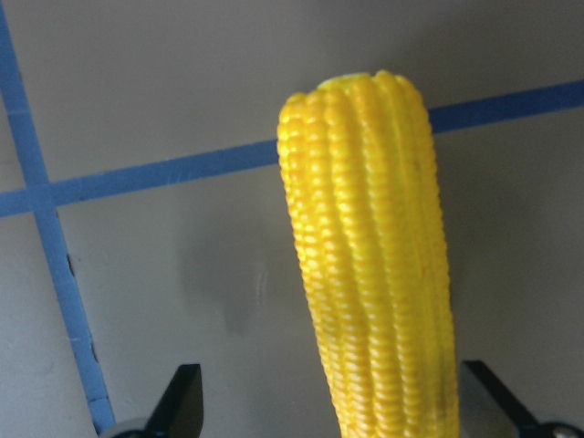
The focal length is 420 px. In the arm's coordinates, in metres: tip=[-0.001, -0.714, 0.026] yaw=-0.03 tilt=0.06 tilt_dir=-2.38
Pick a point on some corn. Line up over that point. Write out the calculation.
Corn: at (356, 148)
Where the gripper would land: (327, 371)
Offset right in the image ≈ 0.008 m
Offset up in the image ≈ 0.083 m
Image right, in the arm's axes = (cos(yaw), sin(yaw)) = (cos(-0.03), sin(-0.03)) = (1.000, -0.030)
Image up, in the arm's axes = (-sin(yaw), cos(yaw)) = (0.030, 1.000)
Move = offset right × image right + offset up × image up = 0.008 × (1.000, -0.030) + 0.083 × (0.030, 1.000) = (0.010, 0.083) m
Goal = tip + move = (-0.001, -0.714) + (0.010, 0.083) = (0.009, -0.631) m
Distance to move = √(0.010² + 0.083²) = 0.084 m
Already lined up (within 0.02 m)? 0.084 ≥ 0.02, so no
